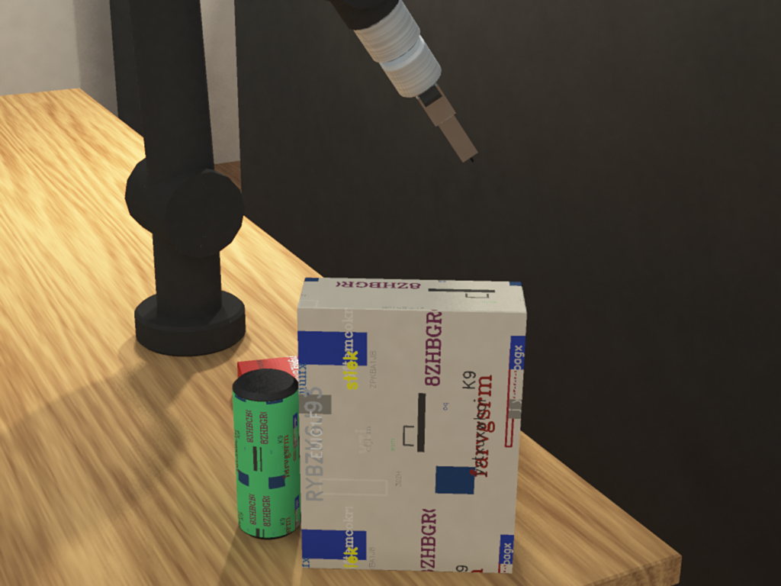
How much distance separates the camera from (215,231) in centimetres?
129.8

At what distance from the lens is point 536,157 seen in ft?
5.58

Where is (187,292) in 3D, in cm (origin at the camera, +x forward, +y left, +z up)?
(132.5, 21.9, 0.0)

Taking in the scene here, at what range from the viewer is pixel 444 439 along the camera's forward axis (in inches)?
36.33

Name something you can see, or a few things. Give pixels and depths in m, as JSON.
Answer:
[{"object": "can", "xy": [267, 452], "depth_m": 0.972}]

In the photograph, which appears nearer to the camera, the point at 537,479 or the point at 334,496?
the point at 334,496

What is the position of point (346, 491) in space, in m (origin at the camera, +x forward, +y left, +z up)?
(0.943, 0.034, -0.153)

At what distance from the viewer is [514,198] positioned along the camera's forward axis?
5.799 feet

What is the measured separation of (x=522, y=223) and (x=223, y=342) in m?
0.58

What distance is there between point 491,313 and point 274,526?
268 millimetres

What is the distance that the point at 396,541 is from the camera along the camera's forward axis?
0.96 meters

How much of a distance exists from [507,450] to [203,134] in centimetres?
53.1

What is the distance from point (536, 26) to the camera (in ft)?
5.40

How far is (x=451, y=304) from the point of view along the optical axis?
0.89 meters

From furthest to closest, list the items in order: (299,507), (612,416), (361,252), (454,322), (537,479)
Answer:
(361,252) → (612,416) → (537,479) → (299,507) → (454,322)

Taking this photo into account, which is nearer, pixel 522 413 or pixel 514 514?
pixel 514 514

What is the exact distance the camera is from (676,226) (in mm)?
1462

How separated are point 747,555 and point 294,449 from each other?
0.70 metres
